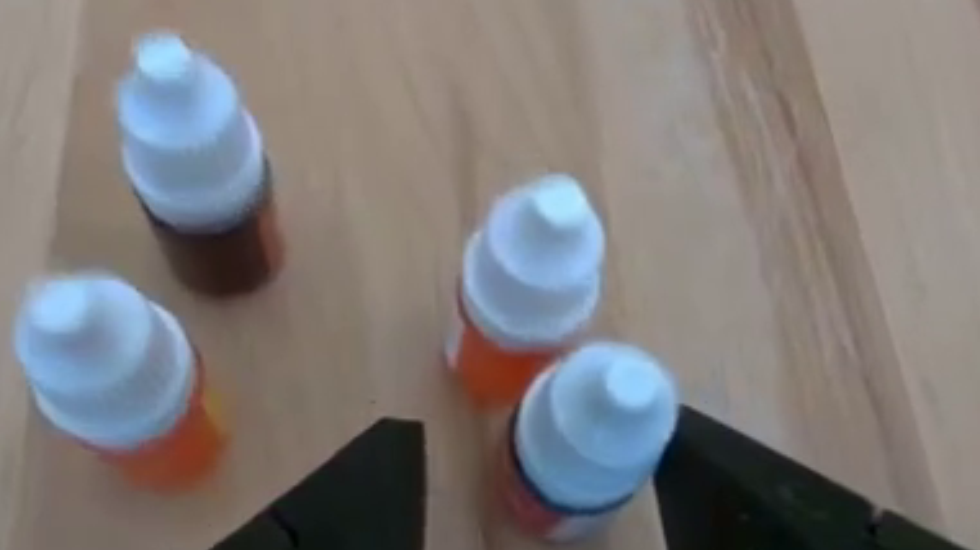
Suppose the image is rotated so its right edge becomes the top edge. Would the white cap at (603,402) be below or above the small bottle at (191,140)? Above
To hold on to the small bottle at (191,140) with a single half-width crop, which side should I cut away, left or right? Right
